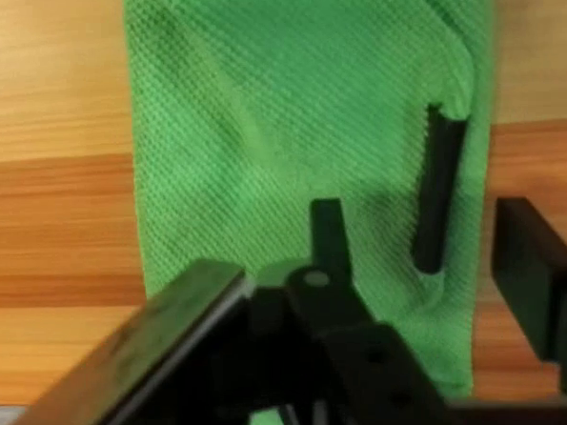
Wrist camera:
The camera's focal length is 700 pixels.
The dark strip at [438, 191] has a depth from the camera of 19.0 centimetres.
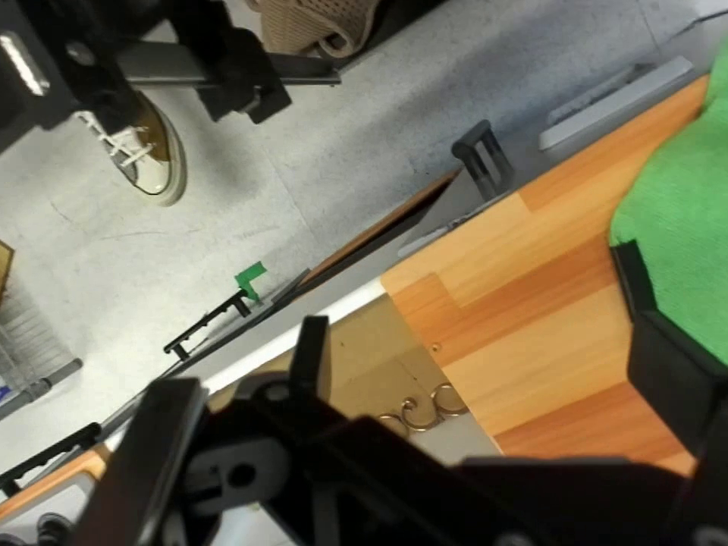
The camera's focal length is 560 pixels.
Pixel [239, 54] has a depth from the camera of 25.1 centimetres.
